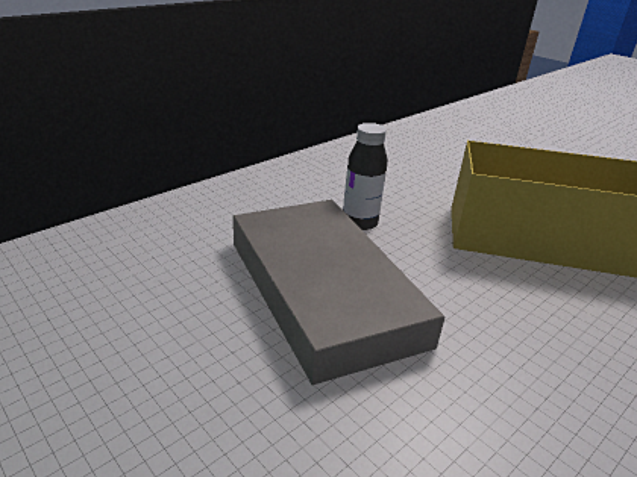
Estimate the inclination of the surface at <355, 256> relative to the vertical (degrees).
90 degrees.

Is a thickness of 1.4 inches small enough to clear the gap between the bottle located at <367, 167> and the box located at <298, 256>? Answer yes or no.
No.

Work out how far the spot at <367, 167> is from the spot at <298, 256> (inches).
5.5 inches.

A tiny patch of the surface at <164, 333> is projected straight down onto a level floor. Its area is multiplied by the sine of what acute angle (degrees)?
90 degrees.

